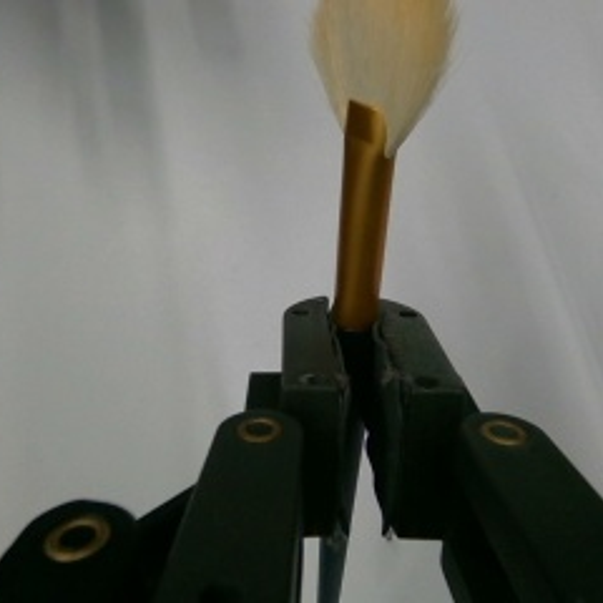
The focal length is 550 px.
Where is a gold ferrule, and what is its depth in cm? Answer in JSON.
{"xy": [365, 162], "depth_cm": 8.6}
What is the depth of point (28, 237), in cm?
25.3
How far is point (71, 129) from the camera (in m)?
0.271
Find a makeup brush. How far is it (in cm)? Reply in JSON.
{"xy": [373, 101], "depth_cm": 8.2}
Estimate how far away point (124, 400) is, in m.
0.227
